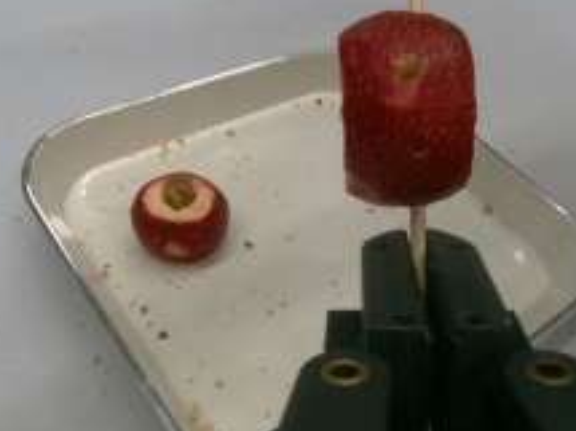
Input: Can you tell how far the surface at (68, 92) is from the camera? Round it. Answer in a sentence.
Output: The depth is 25 cm.
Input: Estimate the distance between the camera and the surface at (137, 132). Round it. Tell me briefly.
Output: 22 cm or so.
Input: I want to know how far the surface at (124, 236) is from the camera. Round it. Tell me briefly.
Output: Approximately 20 cm.
